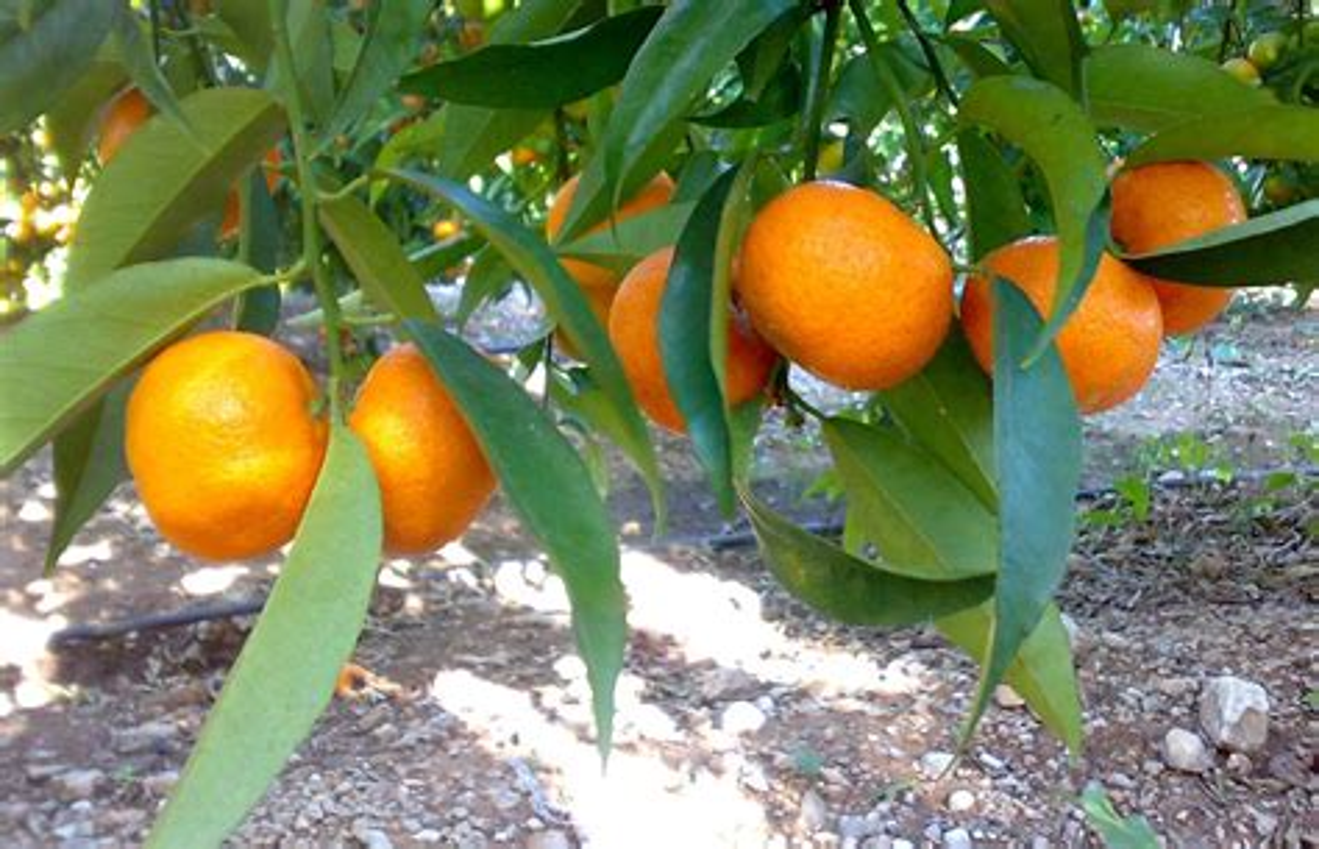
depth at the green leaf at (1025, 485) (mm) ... 532
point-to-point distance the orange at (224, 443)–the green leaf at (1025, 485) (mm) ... 214
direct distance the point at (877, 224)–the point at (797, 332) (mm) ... 37
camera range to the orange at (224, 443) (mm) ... 593
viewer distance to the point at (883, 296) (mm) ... 587
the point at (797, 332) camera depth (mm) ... 592
